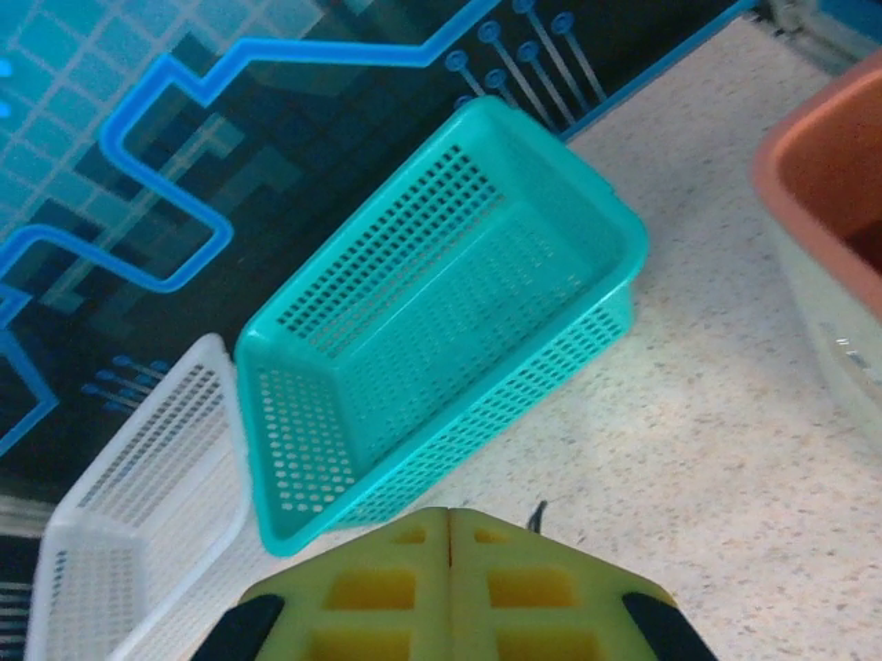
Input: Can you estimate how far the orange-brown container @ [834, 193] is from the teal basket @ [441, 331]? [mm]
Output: Approximately 362 millimeters
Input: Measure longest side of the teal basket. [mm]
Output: Approximately 355 millimeters
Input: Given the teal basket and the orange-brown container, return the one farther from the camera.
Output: The teal basket
